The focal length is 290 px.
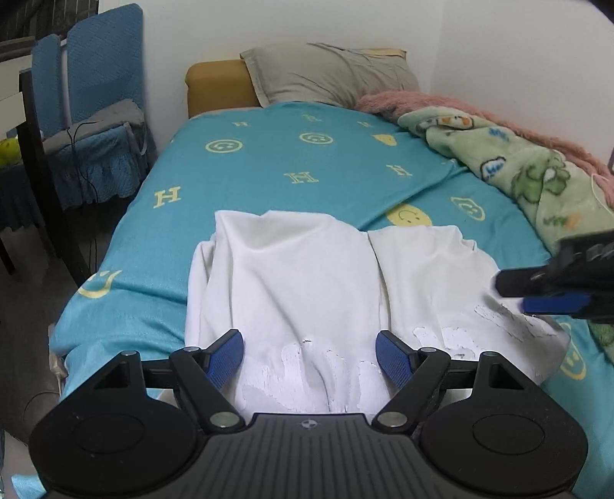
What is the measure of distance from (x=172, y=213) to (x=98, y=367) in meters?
0.221

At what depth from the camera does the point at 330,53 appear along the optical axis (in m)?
0.820

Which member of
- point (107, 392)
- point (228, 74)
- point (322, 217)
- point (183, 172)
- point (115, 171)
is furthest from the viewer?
point (228, 74)

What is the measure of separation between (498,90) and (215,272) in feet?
3.920

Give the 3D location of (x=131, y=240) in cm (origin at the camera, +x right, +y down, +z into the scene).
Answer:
(-21.4, -3.3, 29.4)

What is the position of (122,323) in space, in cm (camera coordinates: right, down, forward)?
(-16.0, 4.8, 20.4)

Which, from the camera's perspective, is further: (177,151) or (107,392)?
(177,151)

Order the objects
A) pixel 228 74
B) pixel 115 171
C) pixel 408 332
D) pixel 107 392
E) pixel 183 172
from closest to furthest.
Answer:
pixel 107 392 < pixel 408 332 < pixel 183 172 < pixel 115 171 < pixel 228 74

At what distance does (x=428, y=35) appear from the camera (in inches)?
36.50

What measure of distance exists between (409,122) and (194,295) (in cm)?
77.2

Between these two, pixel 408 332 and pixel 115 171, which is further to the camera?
pixel 115 171

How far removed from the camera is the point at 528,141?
1.718ft

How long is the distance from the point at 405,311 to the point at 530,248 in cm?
37.4

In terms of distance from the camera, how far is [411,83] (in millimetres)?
939

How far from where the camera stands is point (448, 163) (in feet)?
1.854

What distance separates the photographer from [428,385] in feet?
0.245

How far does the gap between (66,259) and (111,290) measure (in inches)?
22.83

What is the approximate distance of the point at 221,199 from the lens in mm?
360

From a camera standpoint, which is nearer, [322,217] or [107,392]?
[107,392]

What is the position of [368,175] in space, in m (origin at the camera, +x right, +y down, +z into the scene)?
(0.099, -0.154, 0.454)

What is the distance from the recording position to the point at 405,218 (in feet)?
1.164

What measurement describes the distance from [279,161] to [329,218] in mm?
280

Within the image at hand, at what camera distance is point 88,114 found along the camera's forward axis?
0.783 meters
